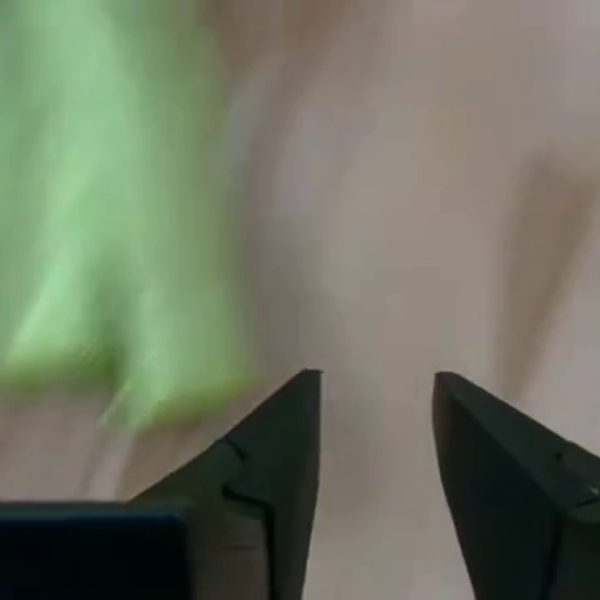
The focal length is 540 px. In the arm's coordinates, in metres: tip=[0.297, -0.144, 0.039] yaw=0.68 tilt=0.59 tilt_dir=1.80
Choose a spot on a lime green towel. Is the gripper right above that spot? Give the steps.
Lime green towel: at (17, 249)
Going straight down, the gripper lands at: (327, 399)
Error right in the picture ≈ -0.082 m
Error up in the picture ≈ 0.038 m
Picture right, in the arm's axes = (cos(yaw), sin(yaw)) = (cos(0.68), sin(0.68)) = (0.778, 0.629)
Picture up, in the arm's axes = (-sin(yaw), cos(yaw)) = (-0.629, 0.778)
Move = error right × picture right + error up × picture up = -0.082 × (0.778, 0.629) + 0.038 × (-0.629, 0.778) = (-0.088, -0.022) m
Goal = tip + move = (0.297, -0.144) + (-0.088, -0.022) = (0.209, -0.166) m
Distance to move = √((-0.088)² + (-0.022)²) = 0.091 m
Lined up (within 0.02 m)? 0.091 ≥ 0.02, so no
